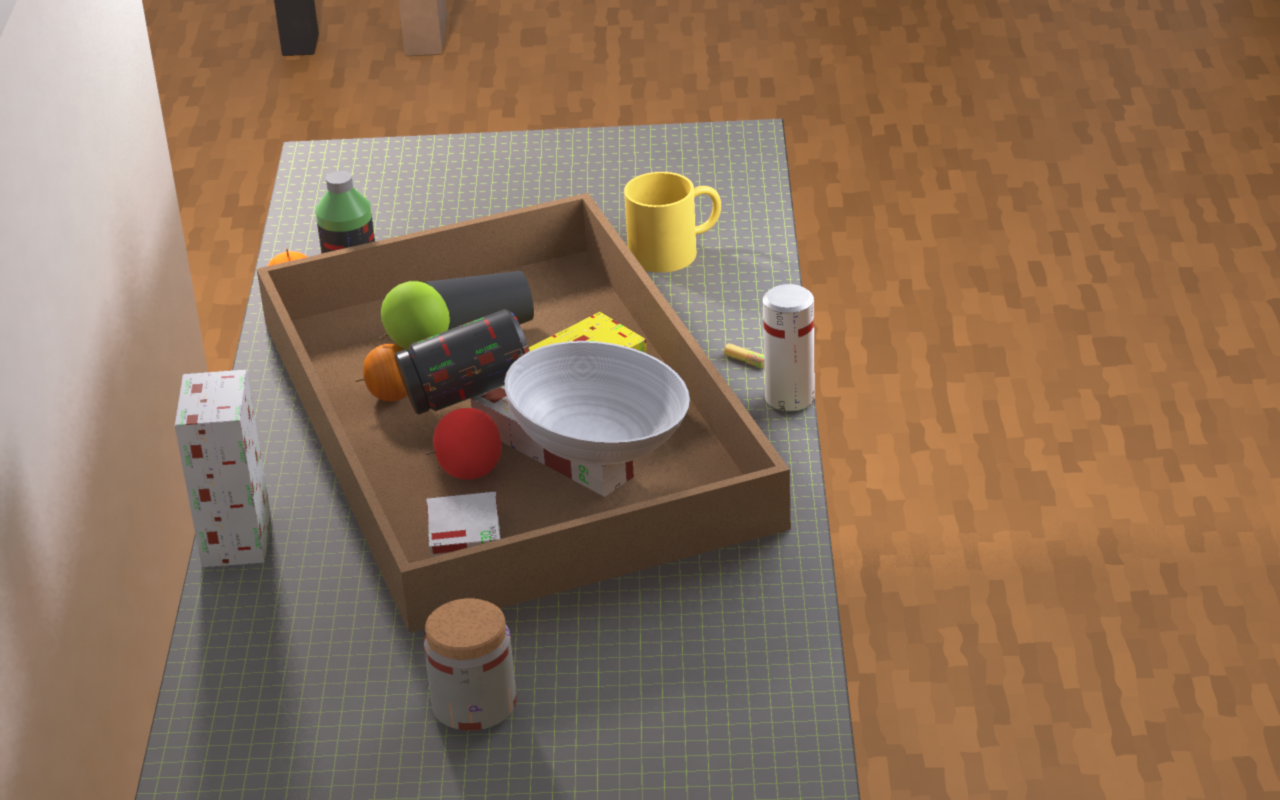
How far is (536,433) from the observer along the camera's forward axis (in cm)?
248.2

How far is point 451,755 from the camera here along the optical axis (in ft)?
7.41

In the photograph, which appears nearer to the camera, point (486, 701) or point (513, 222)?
point (486, 701)

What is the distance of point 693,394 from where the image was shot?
2683 mm

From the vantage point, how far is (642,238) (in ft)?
9.52

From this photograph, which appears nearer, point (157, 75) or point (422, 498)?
point (422, 498)

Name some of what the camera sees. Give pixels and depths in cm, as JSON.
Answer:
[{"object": "jar", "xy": [461, 361], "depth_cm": 258.8}, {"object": "mug", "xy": [665, 220], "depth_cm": 288.1}]

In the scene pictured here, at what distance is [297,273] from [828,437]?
1077 mm

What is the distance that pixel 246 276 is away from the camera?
13.492 ft

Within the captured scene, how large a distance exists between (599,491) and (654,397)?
0.12m

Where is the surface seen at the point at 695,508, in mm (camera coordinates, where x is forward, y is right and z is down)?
(2449, 55, 107)

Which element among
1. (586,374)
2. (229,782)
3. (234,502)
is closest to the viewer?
(229,782)

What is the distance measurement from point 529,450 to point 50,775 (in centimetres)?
59.1

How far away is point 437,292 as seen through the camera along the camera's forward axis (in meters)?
2.70

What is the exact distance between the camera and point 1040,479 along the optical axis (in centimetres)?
355.1

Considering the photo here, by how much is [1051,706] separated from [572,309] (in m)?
0.83

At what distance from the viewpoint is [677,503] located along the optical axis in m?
2.44

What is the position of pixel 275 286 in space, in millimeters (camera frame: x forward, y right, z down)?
(2838, -415, -129)
